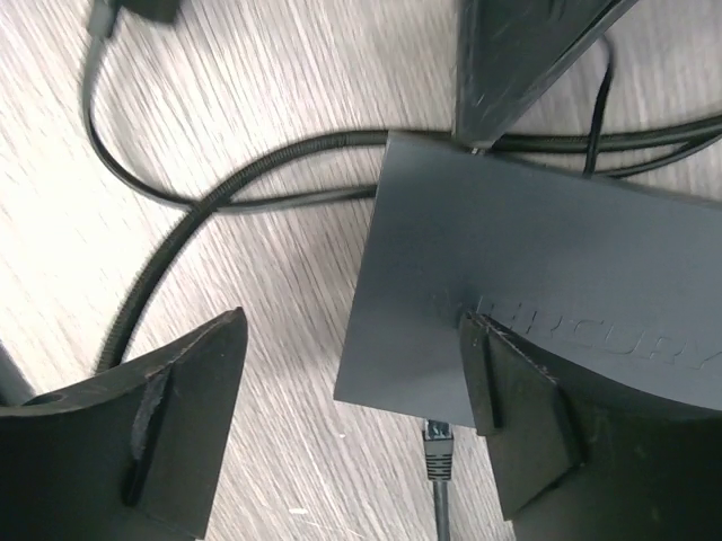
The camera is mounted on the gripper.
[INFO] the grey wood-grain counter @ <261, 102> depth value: 15.4 cm
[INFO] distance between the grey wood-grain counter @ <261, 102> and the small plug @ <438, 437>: 15.7 cm
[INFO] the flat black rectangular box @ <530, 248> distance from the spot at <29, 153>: 18.7 cm
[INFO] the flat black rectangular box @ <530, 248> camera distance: 15.2 cm
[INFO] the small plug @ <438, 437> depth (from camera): 19.7 cm
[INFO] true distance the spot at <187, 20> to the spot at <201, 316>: 11.0 cm
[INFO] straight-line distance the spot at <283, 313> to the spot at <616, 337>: 12.8 cm
